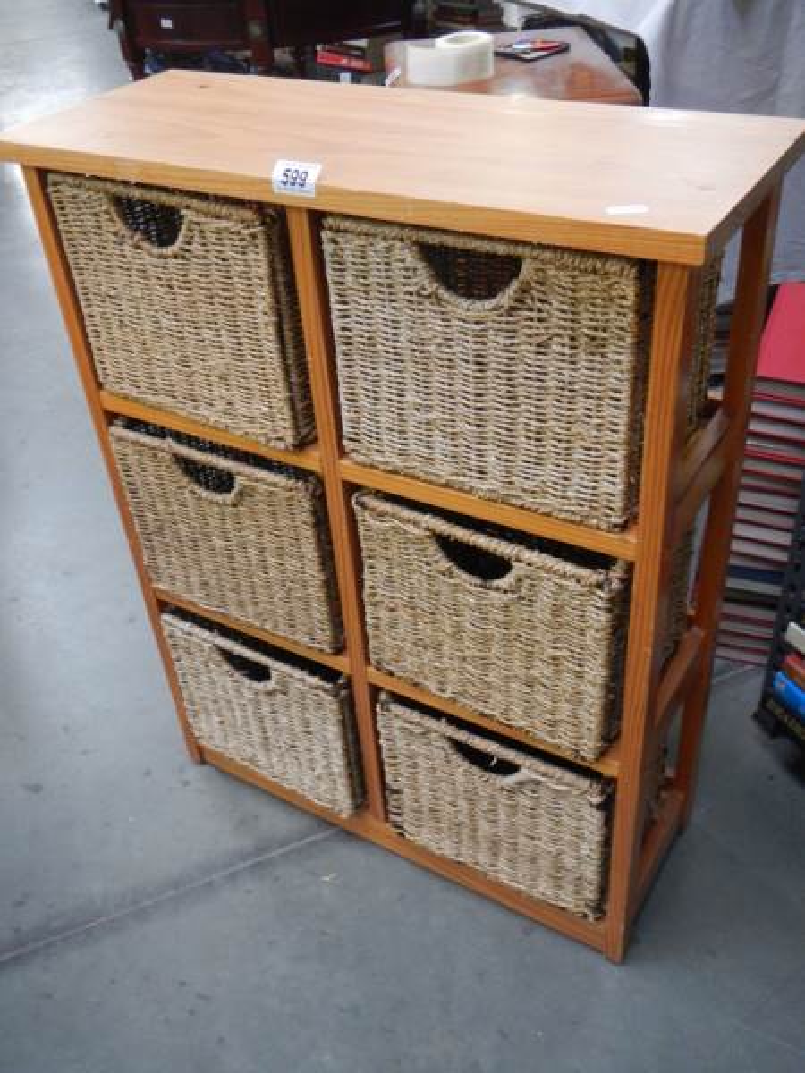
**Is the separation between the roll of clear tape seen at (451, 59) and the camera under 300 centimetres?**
yes

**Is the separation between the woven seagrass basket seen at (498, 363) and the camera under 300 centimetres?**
yes

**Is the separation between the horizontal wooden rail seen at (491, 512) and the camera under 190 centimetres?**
yes

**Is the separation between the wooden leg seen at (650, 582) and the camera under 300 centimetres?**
yes

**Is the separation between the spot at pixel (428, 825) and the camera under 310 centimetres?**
yes

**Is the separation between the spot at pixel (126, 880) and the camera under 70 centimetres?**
no

